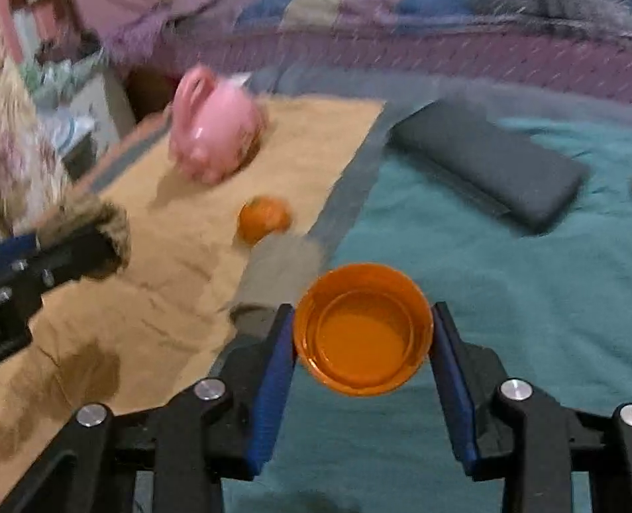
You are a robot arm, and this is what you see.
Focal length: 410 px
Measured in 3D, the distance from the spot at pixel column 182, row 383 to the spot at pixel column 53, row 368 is ten centimetres.
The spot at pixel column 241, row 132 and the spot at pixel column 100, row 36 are one hundred thirty-nine centimetres apart.
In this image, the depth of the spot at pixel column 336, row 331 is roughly twelve centimetres.
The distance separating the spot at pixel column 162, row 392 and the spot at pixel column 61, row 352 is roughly nine centimetres.
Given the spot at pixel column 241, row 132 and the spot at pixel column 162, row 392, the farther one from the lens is the spot at pixel column 241, row 132.
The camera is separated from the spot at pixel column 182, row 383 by twenty-one centimetres.
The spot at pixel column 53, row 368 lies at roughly twenty-two centimetres from the camera.
